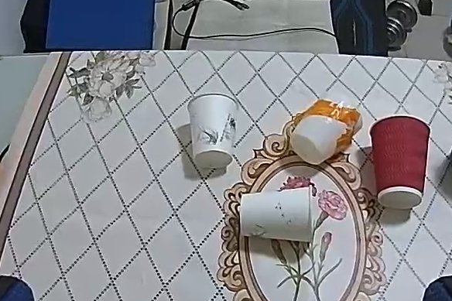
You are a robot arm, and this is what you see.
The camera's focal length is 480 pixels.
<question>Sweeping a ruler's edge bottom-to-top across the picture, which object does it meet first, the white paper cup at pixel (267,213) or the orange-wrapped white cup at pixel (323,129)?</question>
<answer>The white paper cup</answer>
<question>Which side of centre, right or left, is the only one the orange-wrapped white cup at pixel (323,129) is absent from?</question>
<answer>Left</answer>
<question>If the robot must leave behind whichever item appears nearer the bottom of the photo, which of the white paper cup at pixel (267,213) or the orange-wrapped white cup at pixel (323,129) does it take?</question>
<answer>The orange-wrapped white cup</answer>
